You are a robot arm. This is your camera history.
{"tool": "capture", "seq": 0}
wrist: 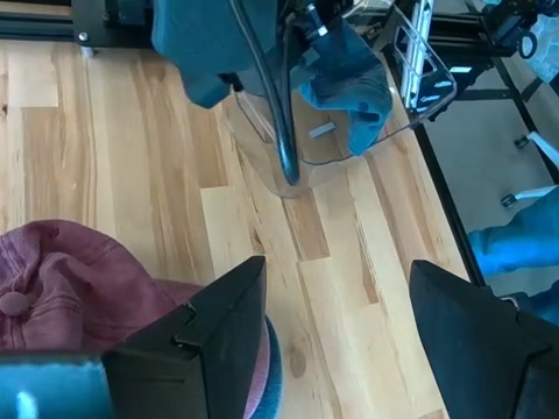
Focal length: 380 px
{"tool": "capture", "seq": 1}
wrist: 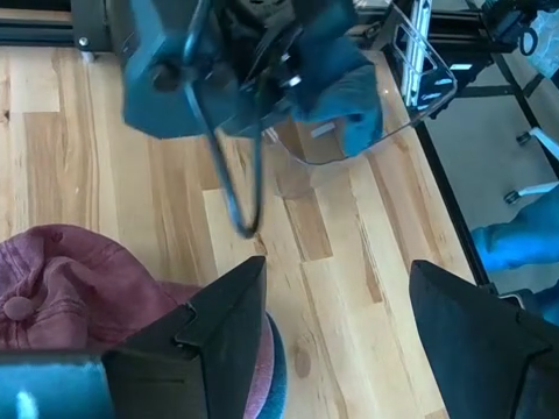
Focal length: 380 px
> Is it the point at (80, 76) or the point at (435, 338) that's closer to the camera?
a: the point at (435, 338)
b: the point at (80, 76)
a: the point at (435, 338)
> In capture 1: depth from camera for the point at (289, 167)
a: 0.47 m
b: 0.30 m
a: 0.47 m
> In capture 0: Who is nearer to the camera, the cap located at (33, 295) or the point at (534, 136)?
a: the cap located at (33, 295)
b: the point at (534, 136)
a: the cap located at (33, 295)
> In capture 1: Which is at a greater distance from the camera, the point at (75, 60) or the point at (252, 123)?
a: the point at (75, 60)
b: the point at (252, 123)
a: the point at (75, 60)
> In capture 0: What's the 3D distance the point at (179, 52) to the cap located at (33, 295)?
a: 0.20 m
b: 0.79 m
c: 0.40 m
a: 0.20 m
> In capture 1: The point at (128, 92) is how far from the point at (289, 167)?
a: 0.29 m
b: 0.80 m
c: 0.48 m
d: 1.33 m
a: 0.29 m
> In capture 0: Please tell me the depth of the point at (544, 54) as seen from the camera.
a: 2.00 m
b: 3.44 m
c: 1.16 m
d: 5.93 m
a: 2.00 m
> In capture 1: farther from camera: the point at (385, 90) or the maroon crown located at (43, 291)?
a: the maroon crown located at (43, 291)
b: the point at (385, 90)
b: the point at (385, 90)
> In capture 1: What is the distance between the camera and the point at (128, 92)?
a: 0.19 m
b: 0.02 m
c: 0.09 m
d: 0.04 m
a: 0.19 m
